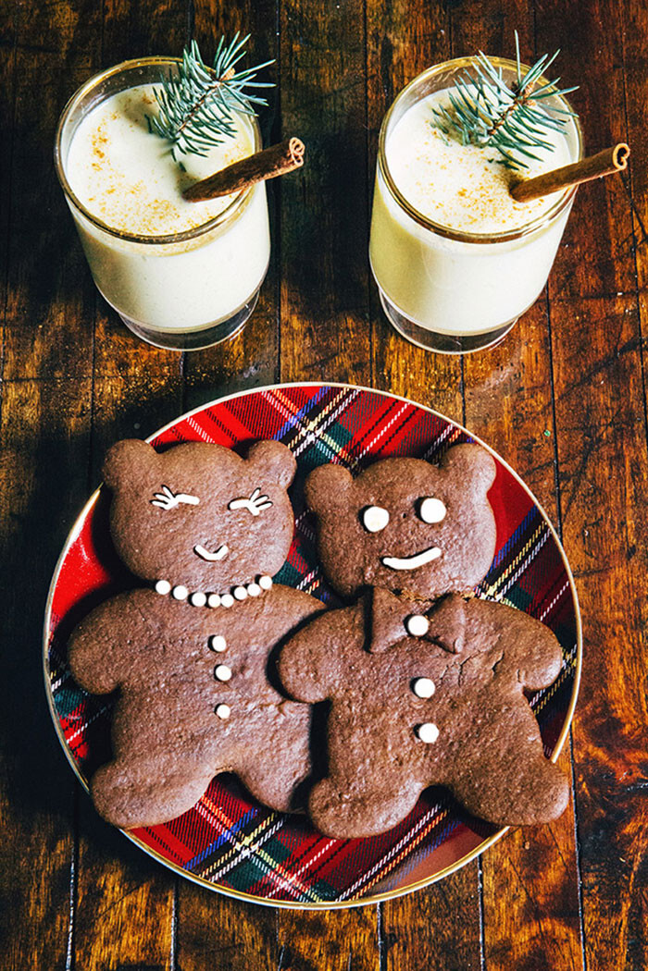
1. Report the depth value at the evergreen needle at (504,109). Answer in cm.
53.9
2. How far would I have to move to get from the gingerbread bear cookie at (421,655) to the cinnamon stick at (250,171) in a straight line in cm?
19.9
3. Taking 30 centimeters as the threshold, is the tartan pattern plate at (228,812) beyond it from the camera? (Y/N)
Y
4. i need the depth for the cinnamon stick at (250,171)
Answer in cm.
50.5
5. the depth at the gingerbread bear cookie at (421,655) in cm?
55.7
6. If I'm looking through this camera, how far away is the point at (598,99) in cm?
64.8
